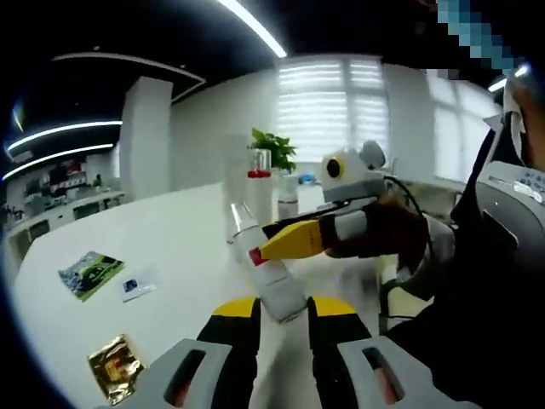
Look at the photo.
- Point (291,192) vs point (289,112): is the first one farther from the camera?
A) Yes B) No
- B)
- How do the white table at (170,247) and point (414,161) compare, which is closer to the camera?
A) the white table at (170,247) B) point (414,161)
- A)
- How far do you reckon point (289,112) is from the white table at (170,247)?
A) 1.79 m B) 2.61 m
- B)
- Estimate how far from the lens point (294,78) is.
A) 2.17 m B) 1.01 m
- A)
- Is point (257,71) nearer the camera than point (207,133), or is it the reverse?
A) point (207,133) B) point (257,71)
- B)
